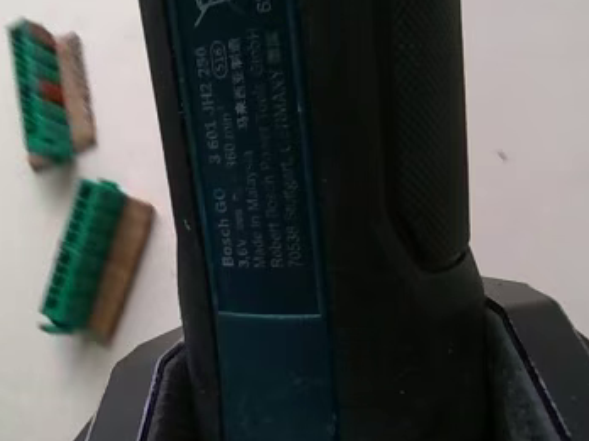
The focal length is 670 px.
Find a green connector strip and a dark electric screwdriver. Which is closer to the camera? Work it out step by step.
Green connector strip: pixel (100, 198), depth ~ 18.4 cm
Dark electric screwdriver: pixel (298, 0), depth ~ 5.9 cm
Depths: 5.9 < 18.4
Closer: dark electric screwdriver
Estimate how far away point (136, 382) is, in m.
0.08
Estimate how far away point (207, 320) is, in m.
0.07
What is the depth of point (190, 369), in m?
0.08
